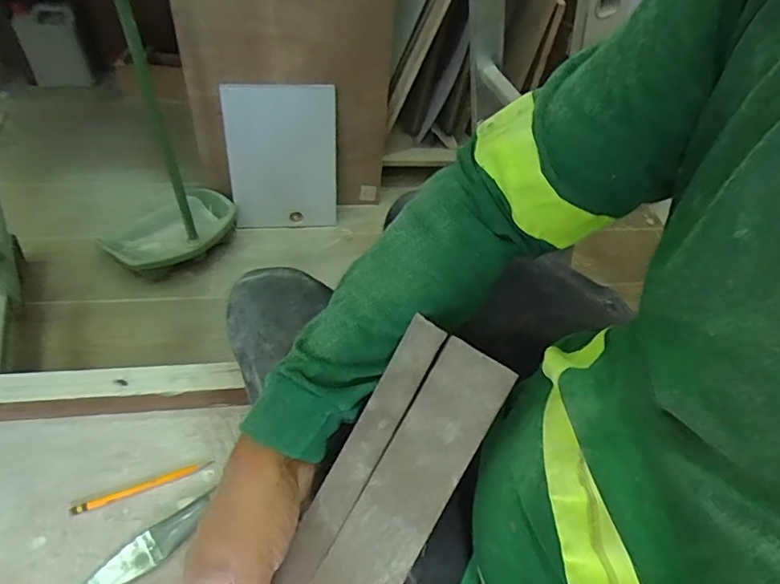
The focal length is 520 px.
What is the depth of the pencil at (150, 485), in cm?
54.8
